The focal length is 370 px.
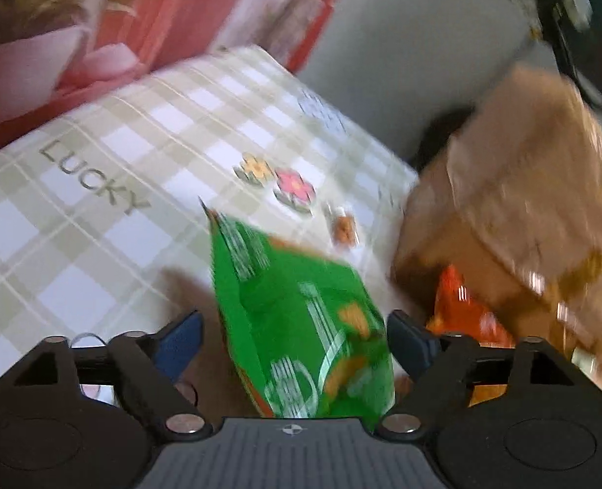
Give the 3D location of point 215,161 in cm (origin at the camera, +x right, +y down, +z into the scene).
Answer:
(-6.6, -6.4, 27.4)

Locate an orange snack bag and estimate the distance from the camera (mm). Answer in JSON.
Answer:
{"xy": [461, 309], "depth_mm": 257}

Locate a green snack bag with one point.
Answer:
[300, 329]

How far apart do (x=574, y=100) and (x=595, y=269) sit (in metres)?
0.135

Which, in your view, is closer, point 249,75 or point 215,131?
point 215,131

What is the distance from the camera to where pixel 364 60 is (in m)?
1.162

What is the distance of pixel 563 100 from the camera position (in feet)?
0.628

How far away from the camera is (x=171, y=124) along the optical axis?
0.900 feet

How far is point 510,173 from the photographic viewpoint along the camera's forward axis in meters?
0.227

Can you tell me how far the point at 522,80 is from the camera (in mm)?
282

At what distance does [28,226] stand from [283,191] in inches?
7.69

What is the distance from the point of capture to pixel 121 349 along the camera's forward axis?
3.35 inches

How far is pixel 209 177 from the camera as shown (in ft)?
0.848

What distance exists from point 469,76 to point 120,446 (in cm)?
173.7

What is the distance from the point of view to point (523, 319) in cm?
27.5

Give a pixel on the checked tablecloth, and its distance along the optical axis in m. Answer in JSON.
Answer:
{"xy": [69, 251], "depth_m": 0.165}

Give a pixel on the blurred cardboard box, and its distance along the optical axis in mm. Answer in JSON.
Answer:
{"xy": [545, 211], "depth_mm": 225}

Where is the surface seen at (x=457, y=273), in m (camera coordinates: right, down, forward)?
(0.127, 0.024, 0.280)

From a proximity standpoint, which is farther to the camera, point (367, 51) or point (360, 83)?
point (360, 83)

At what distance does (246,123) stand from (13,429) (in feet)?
1.070

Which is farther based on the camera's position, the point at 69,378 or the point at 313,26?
the point at 313,26
